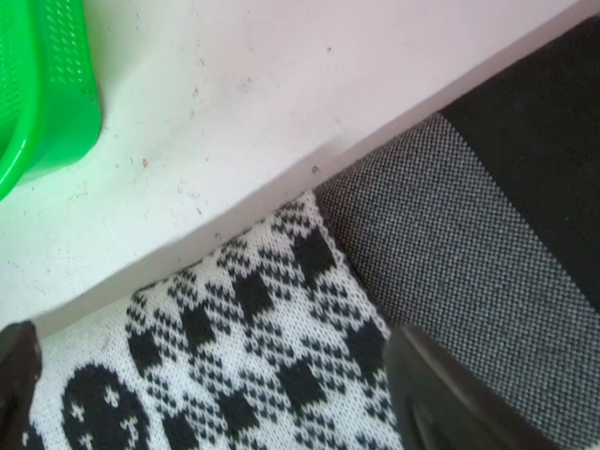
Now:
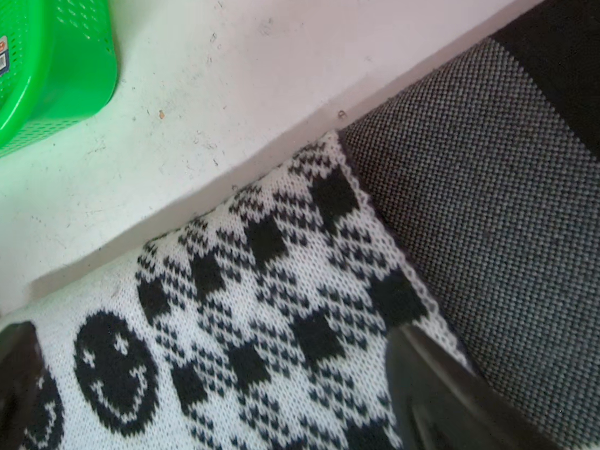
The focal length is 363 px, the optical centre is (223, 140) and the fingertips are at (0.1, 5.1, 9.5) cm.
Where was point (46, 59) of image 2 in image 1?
[42, 116]
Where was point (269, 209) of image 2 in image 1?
[255, 265]
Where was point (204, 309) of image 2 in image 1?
[195, 361]
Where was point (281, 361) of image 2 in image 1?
[268, 407]
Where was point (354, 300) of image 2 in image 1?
[333, 349]
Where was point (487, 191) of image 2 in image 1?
[441, 246]
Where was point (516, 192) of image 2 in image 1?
[464, 248]
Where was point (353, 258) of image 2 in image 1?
[332, 311]
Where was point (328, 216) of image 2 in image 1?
[309, 273]
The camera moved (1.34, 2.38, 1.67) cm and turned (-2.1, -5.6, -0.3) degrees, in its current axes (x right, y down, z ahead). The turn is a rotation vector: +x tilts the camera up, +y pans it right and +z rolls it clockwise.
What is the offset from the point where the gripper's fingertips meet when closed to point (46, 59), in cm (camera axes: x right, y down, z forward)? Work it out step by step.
Match in image 1: (42, 116)
Lens distortion: small, but non-square pixels can throw off triangulation
Estimated depth ≈ 19.3 cm
Right of the camera ≈ -9.4 cm
Down from the camera ≈ -4.0 cm
From the fingertips = (right, down, depth) - fingertips = (-9.4, -4.0, 19.3) - (0.1, 5.1, 9.5) = (-9.5, -9.1, 9.8) cm
Between the fingers? no
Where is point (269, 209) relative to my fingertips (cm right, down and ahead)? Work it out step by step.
Match in image 1: (255, 265)
Lens distortion: small, but non-square pixels can throw off triangulation
Estimated depth ≈ 17.8 cm
Right of the camera ≈ 2.3 cm
Down from the camera ≈ 3.2 cm
From the fingertips = (right, down, depth) - fingertips = (2.3, 3.2, 17.8) - (0.1, 5.1, 9.5) = (2.2, -1.9, 8.3) cm
Between the fingers? no
